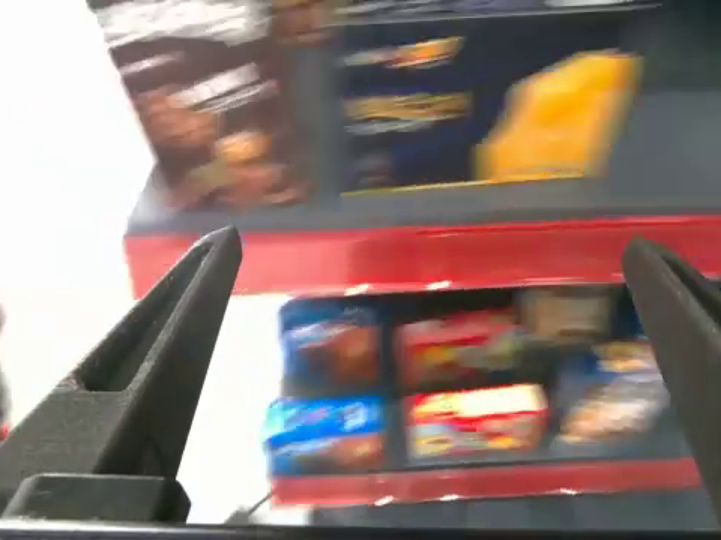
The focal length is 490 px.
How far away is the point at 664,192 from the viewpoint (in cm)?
29.4

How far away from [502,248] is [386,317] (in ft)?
1.178

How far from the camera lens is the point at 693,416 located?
9.2 centimetres

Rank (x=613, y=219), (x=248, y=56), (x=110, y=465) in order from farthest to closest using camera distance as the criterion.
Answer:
1. (x=613, y=219)
2. (x=248, y=56)
3. (x=110, y=465)

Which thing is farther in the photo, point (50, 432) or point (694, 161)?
point (694, 161)

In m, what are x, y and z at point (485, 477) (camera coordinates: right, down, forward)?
(0.149, 0.246, 0.569)

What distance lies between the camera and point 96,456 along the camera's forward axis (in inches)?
2.74

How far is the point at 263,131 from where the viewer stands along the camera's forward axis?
0.262 metres

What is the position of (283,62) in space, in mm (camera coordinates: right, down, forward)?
(-36, -98, 235)

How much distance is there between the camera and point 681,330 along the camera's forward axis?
96 mm

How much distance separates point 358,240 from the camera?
0.289 metres

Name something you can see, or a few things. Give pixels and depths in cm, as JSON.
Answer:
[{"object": "blue box", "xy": [475, 98], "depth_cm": 25.9}, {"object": "brown box", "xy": [212, 98], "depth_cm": 24.7}]

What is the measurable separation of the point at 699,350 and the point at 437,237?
0.202 meters

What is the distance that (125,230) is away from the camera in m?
0.295

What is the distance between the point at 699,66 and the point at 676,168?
16.7 centimetres

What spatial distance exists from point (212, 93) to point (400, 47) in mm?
94

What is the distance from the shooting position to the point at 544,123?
0.272 meters

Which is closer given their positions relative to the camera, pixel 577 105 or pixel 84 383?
pixel 84 383
